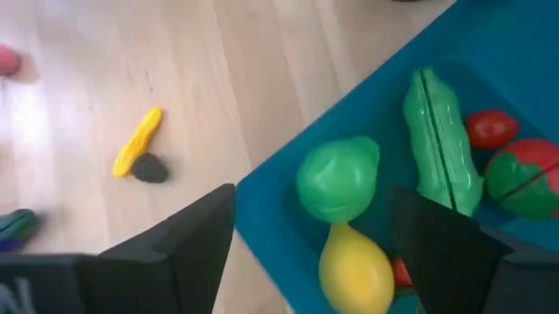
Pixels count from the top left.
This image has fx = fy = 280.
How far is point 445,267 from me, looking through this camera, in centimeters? Looking through the camera, point 445,267 is about 7.1 cm away.
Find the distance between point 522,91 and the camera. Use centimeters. Along the camera's viewing axis, point 522,91 is 16.9 cm out.
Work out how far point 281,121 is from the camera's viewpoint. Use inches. In this image, the depth of point 281,121 is roughly 8.7 in.
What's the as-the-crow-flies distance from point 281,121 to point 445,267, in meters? Straight-line distance, point 281,121 to point 445,267: 0.164 m.
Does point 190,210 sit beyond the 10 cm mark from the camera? No
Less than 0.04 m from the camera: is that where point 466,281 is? No
